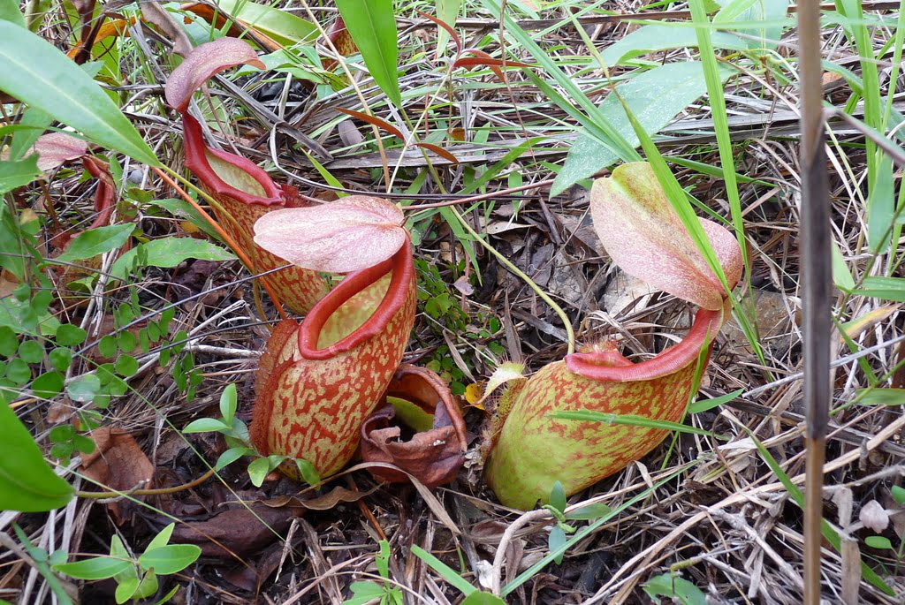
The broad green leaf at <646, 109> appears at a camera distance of 375mm.
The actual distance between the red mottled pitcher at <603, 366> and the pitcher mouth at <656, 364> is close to 25mm.
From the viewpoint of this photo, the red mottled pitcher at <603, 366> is 363mm away.
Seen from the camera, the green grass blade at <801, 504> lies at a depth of 325mm.
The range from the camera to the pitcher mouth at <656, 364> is 350mm.
